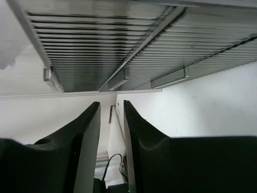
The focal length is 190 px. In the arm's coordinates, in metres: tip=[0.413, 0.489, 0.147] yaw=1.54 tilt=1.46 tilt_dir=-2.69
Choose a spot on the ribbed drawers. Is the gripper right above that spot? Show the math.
Ribbed drawers: at (122, 36)
Where the gripper would land: (229, 105)
Gap right in the image ≈ 0.075 m (measured parallel to the ground, though from here the point appears left of the landing spot)
Gap up in the image ≈ 0.022 m
Image right, in the arm's axes = (cos(yaw), sin(yaw)) = (cos(1.54), sin(1.54)) = (0.031, 1.000)
Image up, in the arm's axes = (-sin(yaw), cos(yaw)) = (-1.000, 0.031)
Move = gap right × image right + gap up × image up = 0.075 × (0.031, 1.000) + 0.022 × (-1.000, 0.031) = (-0.020, 0.076) m
Target = tip + move = (0.413, 0.489) + (-0.020, 0.076) = (0.393, 0.565) m
Length of the move = √((-0.020)² + 0.076²) = 0.079 m
Lined up (within 0.02 m)? 0.079 ≥ 0.02, so no
